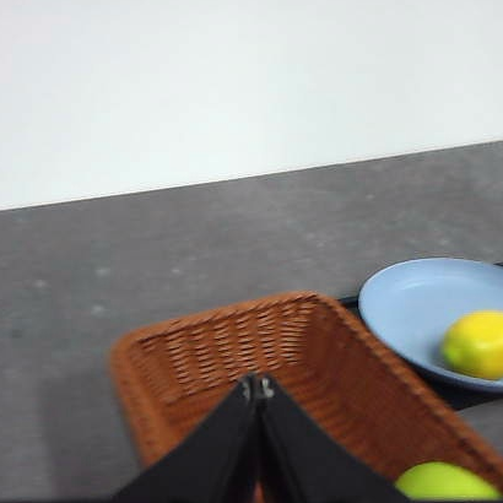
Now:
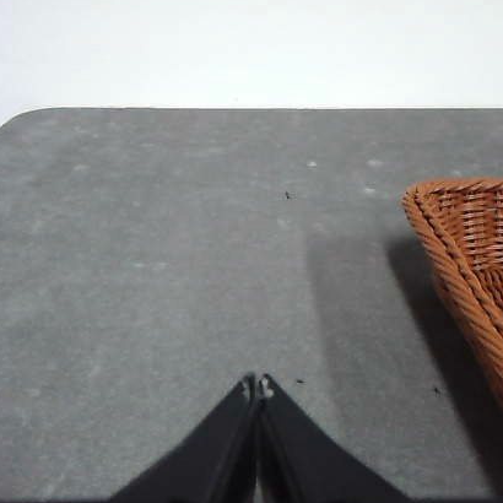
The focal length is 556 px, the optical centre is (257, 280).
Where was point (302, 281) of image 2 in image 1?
[34, 446]
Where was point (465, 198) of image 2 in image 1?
[166, 338]
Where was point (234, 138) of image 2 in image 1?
out of view
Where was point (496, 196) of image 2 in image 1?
[191, 332]
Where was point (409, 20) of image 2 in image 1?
[113, 117]
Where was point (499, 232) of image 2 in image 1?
[201, 359]
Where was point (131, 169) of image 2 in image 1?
out of view
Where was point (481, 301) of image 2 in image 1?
hidden
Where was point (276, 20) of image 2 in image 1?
out of view
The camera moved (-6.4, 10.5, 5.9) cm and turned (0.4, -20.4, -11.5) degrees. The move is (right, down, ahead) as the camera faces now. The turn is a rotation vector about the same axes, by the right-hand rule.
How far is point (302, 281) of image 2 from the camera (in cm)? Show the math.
In image 1: (34, 446)
Lens distortion: small
Without the rotation = (34, 446) rotated by (-0.4, 20.4, 11.5) degrees = (215, 412)
Disparity in y = 412 - 281 = 131 px
Pixels from centre = 412 - 280 = 132 px
Depth = (focal length · move down - pixels from centre · move ahead) / disparity = (556 · 10.5 - 132 · 5.9) / 131 = (5838 - 778.8) / 131 = 5059.2 / 131 = 38.6 cm
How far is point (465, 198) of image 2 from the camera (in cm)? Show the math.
In image 1: (166, 338)
Lens distortion: small
Without the rotation = (166, 338) rotated by (-0.4, 20.4, 11.5) degrees = (354, 343)
Disparity in y = 343 - 198 = 145 px
Pixels from centre = 343 - 280 = 63 px
Depth = (focal length · move down - pixels from centre · move ahead) / disparity = (556 · 10.5 - 63 · 5.9) / 145 = (5838 - 371.7) / 145 = 5466.3 / 145 = 37.7 cm
